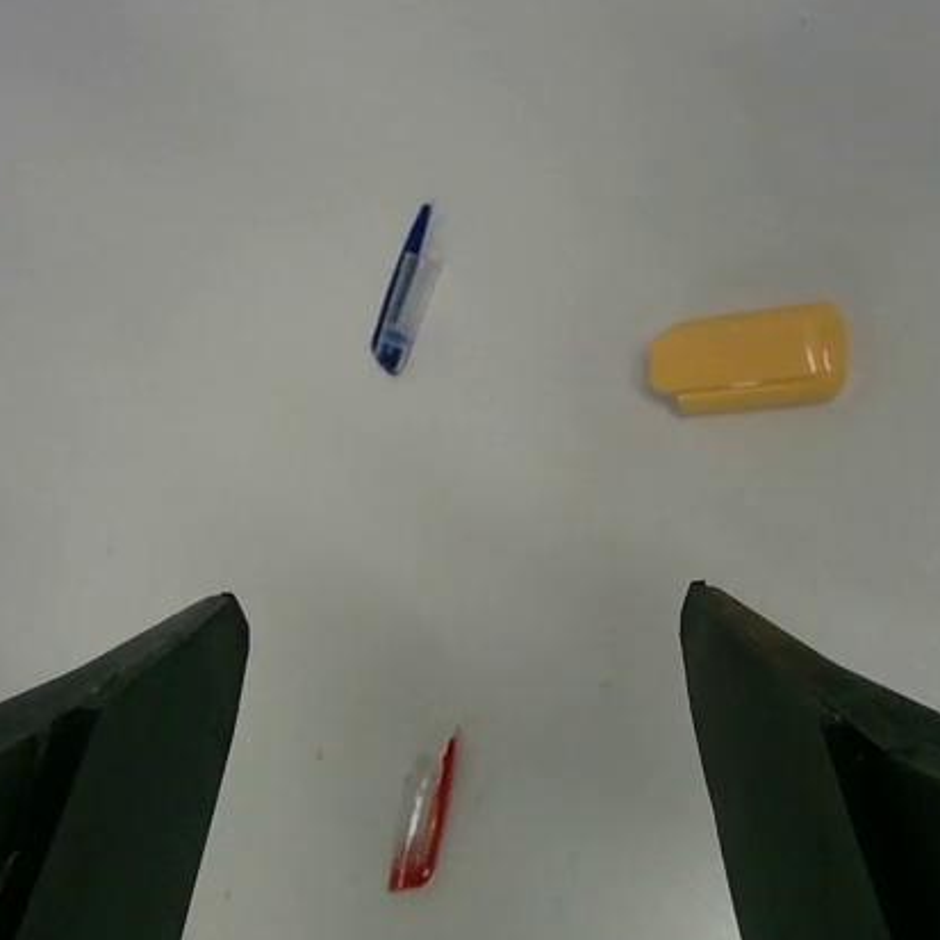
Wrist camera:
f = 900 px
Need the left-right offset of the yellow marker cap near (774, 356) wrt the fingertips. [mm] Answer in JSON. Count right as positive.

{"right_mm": 70}

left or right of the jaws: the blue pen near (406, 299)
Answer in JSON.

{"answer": "left"}

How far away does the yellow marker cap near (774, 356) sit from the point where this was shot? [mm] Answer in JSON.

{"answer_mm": 207}

